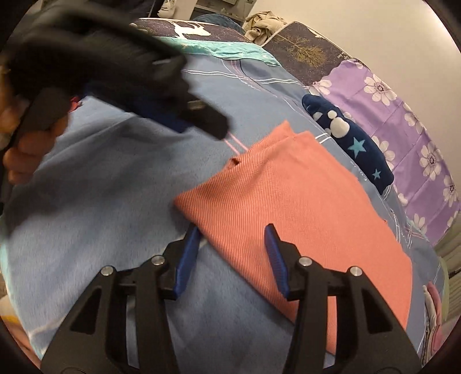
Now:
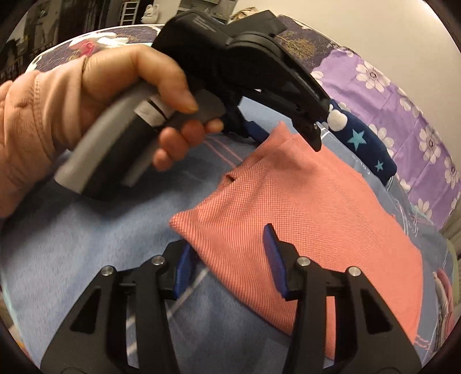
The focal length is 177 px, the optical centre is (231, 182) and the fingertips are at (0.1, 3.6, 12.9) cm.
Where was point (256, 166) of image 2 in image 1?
[260, 153]
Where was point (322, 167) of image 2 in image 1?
[321, 165]
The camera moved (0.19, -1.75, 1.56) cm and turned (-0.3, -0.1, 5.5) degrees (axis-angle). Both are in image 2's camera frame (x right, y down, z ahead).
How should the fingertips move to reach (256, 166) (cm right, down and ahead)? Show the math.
Same point in image 1: (260, 153)
Lens distortion: small
With the camera's turn undone = (260, 153) rotated by (0.3, 0.1, -5.5) degrees = (257, 149)
Disparity in y = 149 - 166 = -17 px
Pixels from centre = 149 - 182 = -33 px
Depth = (focal length * move down - pixels from centre * move ahead) / disparity = (177 * (-1.75) - (-33) * 1.56) / (-17) = (-309.75 - (-51.48)) / (-17) = -258.27 / (-17) = 15.2 cm
Right of the camera = (x - centre x) * depth / focal length = (256 - 231) * 15.2 / 177 = 2.1 cm
Down from the camera = (y - centre y) * depth / focal length = (166 - 182) * 15.2 / 177 = -1.4 cm
Offset = (right, down, depth) - fingertips = (2.1, -1.4, 15.2) - (0.1, 3.6, 12.9) = (2.0, -5.0, 2.3) cm
Would closing now pinch that exact spot? no
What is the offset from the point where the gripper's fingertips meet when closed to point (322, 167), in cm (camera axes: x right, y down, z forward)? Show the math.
Same point in image 1: (321, 165)
Lens distortion: too large to triangulate
Depth by eye ≈ 20.5 cm
Right of the camera ≈ 11.8 cm
Down from the camera ≈ -1.9 cm
Offset = (right, down, depth) - fingertips = (11.8, -1.9, 20.5) - (0.1, 3.6, 12.9) = (11.7, -5.5, 7.6) cm
Would closing now pinch that exact spot? no
